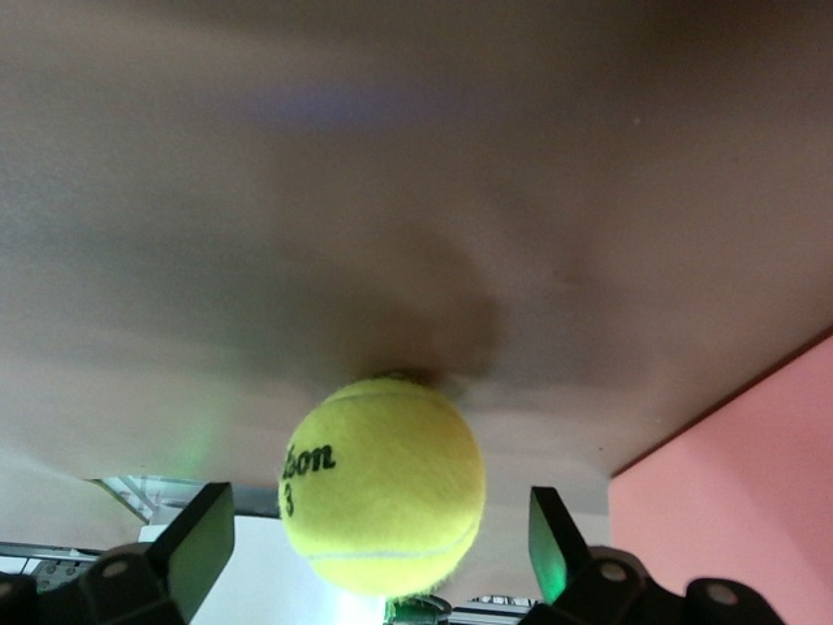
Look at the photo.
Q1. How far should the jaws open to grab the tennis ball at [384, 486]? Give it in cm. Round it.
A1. approx. 6 cm

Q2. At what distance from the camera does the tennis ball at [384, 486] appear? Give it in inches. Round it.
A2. approx. 5 in

